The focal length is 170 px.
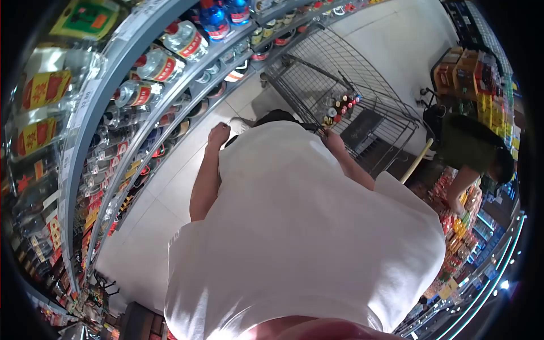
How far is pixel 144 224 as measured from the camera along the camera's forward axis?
1.596 m

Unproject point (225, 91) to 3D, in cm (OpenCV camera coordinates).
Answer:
(-27.4, -56.5, 110.6)

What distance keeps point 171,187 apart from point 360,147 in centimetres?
153.1

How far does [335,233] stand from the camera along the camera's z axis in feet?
0.651

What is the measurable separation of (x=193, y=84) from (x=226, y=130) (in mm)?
365

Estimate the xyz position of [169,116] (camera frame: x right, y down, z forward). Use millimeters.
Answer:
(-474, -277, 745)

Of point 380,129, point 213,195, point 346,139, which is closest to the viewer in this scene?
point 213,195

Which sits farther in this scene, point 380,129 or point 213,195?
point 380,129

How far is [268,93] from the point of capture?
124.3cm

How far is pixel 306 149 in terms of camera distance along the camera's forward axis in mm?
380

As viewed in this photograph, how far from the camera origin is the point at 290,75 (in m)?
0.901

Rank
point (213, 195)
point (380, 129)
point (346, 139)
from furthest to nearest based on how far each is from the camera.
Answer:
1. point (346, 139)
2. point (380, 129)
3. point (213, 195)

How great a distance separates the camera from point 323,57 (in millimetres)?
803

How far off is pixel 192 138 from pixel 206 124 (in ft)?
0.554

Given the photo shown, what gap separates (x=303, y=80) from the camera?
2.901 ft

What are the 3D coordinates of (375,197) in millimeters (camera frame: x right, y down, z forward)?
(160, 36, 214)

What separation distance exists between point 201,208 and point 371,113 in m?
0.938

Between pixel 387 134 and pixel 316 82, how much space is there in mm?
495

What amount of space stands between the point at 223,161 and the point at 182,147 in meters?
0.961

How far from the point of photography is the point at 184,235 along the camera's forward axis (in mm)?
336

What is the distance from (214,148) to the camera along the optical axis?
1.748ft
